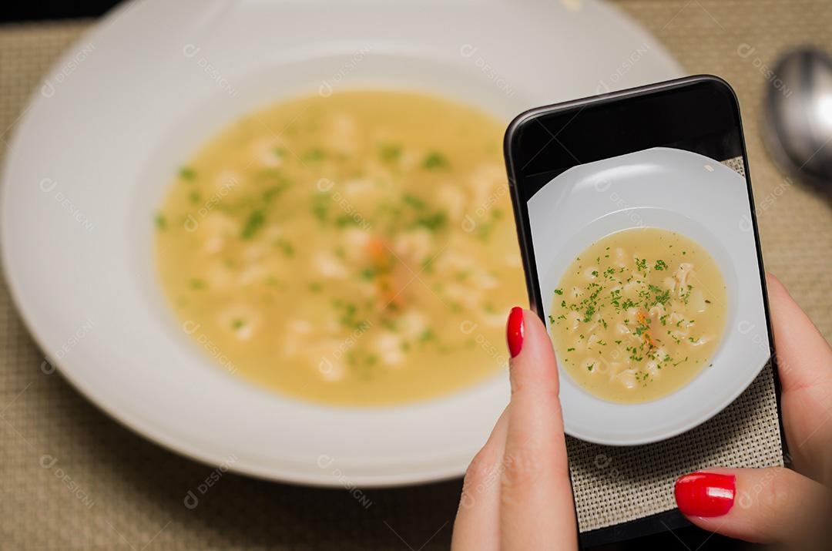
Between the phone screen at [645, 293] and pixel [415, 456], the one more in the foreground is the phone screen at [645, 293].
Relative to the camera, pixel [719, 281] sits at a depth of 33.5 centimeters.
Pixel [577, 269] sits 33.3 centimeters from the camera.
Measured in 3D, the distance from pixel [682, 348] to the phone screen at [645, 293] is 1.9 centimeters.
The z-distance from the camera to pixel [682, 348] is 33.5 centimeters.
